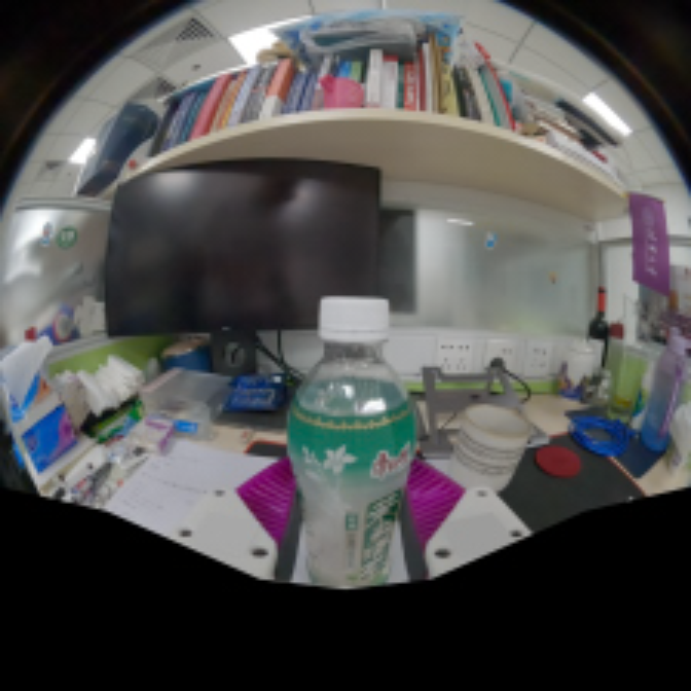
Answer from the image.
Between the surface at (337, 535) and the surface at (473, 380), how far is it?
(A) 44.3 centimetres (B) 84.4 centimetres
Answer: A
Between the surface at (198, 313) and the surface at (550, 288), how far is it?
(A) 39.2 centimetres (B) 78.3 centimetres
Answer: B
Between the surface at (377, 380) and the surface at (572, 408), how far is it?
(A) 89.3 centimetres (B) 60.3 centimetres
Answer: B
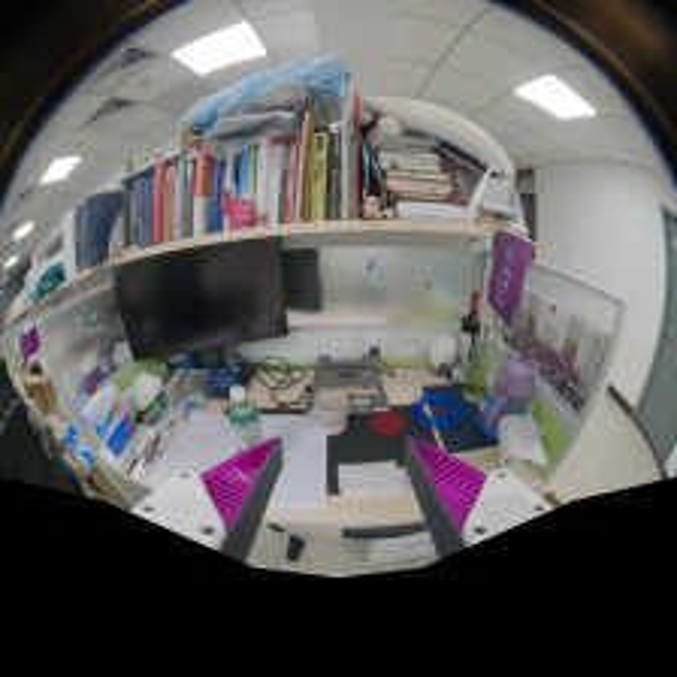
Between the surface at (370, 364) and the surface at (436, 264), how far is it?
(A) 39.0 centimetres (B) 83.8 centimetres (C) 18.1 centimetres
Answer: A
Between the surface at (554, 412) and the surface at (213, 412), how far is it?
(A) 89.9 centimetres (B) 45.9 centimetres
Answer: A
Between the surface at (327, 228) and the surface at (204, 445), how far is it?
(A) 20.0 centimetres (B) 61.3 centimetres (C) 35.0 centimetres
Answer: B
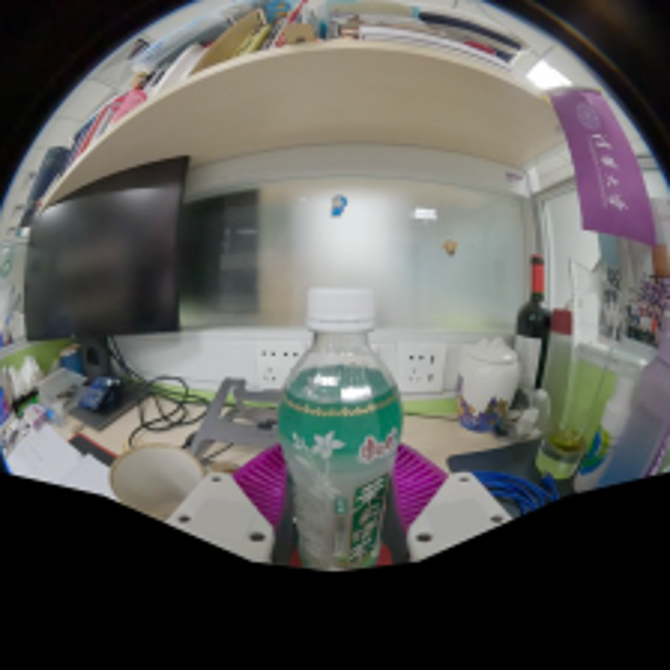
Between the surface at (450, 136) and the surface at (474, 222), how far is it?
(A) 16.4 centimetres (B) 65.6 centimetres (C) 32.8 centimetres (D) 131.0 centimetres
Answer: A
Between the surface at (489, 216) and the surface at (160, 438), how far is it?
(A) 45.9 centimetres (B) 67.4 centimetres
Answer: B
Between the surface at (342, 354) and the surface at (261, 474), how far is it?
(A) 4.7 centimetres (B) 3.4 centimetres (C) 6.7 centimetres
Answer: C
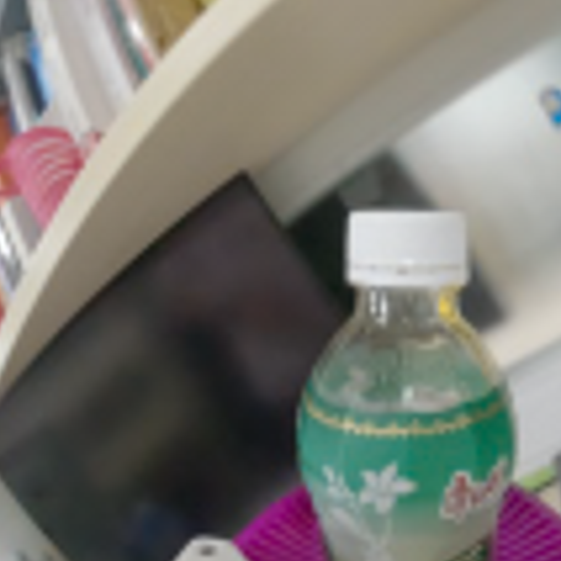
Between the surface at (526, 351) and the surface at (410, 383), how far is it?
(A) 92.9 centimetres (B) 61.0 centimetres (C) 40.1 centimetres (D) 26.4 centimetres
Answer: C
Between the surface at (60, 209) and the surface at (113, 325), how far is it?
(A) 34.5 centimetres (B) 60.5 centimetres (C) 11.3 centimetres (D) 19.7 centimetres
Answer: D
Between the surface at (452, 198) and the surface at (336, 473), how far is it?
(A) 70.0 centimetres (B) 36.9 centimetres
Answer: B
